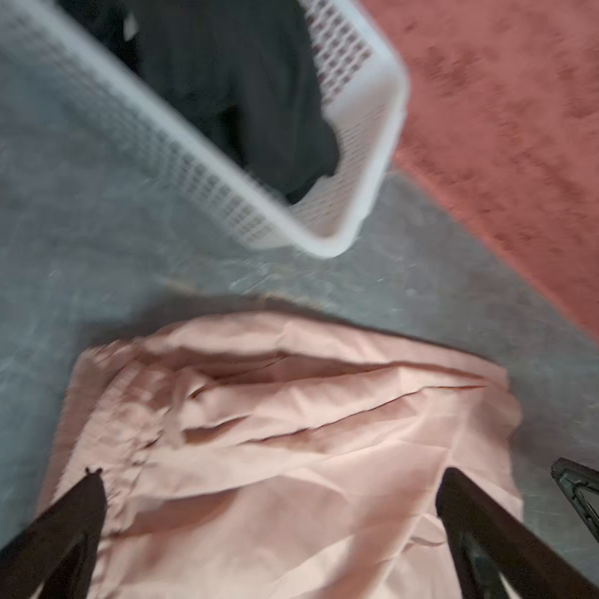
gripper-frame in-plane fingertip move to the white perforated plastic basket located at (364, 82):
right: 10.5 centimeters, up: 11.9 centimeters
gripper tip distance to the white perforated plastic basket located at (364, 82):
39.6 centimeters
